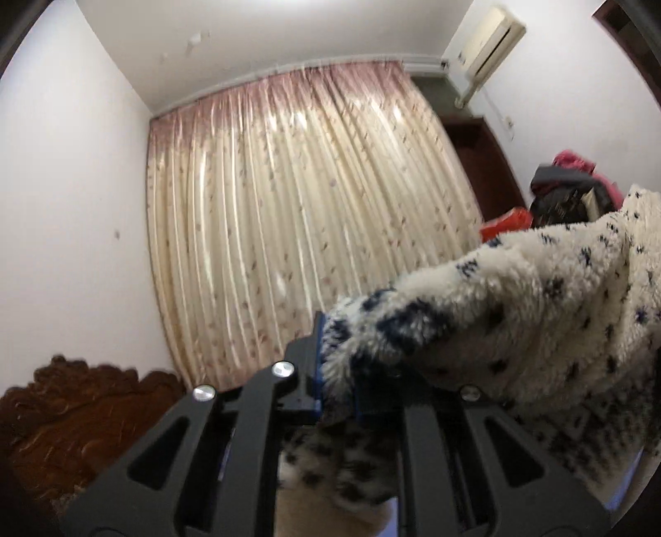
What's the distance from my viewpoint to the spot at pixel 392,222?
Answer: ~1.53 m
What distance separates the spot at pixel 420,250 from the spot at pixel 299,329?
Answer: ~0.88 m
Find the real distance, not the image one, between the spot at pixel 168,348 and the spot at pixel 392,222.
Answer: ~1.65 m
Estimate the camera's range to the spot at pixel 299,329.
Answer: ~1.43 m
Say the depth of the spot at pixel 201,161.
Answer: ~1.46 m
How far into the scene is the spot at pixel 420,250, counting from the camera?
Answer: ~1.53 m
What's the camera depth reading for the spot at pixel 170,100?
Answer: ~1.38 m
For this image, determine the depth of the spot at pixel 278,191.
Answer: ~1.50 m
